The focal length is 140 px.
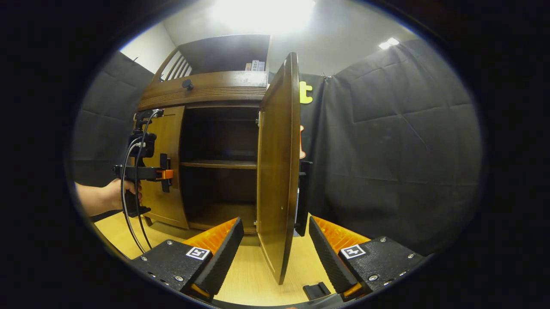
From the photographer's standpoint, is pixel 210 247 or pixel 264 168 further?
pixel 264 168

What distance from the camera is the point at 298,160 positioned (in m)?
0.15

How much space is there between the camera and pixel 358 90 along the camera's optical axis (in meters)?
0.71

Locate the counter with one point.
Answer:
(254,274)

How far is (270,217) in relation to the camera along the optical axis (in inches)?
10.01

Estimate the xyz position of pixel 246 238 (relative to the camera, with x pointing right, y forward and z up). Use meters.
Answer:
(-0.128, 0.494, -0.400)

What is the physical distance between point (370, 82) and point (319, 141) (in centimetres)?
69.5

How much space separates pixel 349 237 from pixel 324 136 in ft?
3.45

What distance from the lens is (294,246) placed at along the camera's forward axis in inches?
18.25

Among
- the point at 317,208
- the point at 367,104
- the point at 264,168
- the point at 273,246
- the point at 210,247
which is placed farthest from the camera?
the point at 317,208

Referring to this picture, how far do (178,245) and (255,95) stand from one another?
1.523 ft

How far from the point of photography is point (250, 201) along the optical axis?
2.706ft

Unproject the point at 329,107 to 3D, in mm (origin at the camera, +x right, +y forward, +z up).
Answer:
(442, 1012, 467)

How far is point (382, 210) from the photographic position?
48.0 cm

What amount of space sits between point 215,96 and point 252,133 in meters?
0.40

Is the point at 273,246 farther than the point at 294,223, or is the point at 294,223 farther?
the point at 273,246

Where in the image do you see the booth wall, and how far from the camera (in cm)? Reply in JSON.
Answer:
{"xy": [386, 150], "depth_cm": 52.1}

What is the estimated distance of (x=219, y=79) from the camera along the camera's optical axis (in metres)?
0.40

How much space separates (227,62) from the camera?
0.68 meters
